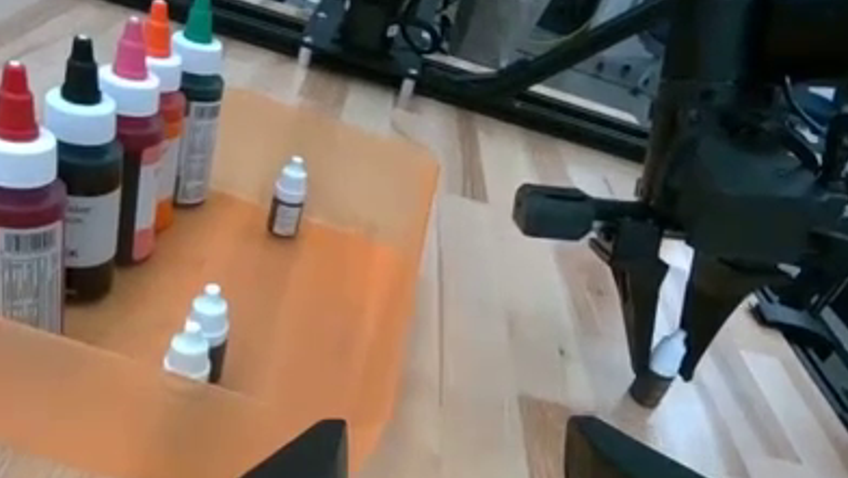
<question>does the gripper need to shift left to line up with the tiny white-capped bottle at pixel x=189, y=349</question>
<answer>yes</answer>
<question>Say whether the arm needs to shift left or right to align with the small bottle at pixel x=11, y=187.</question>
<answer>left</answer>
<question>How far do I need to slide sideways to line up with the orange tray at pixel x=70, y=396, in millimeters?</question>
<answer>left: 123 millimeters</answer>
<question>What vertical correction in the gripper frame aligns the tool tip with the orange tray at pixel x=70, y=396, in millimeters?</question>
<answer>down: 48 millimeters</answer>
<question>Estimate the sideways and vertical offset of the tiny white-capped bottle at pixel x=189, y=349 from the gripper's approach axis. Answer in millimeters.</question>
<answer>left: 92 millimeters; down: 44 millimeters</answer>
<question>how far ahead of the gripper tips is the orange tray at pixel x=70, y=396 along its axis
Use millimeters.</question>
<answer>121 millimeters</answer>
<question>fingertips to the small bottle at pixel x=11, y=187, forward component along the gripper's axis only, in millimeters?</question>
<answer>154 millimeters</answer>
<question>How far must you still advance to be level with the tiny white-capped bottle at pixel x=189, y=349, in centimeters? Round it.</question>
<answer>16 centimeters</answer>
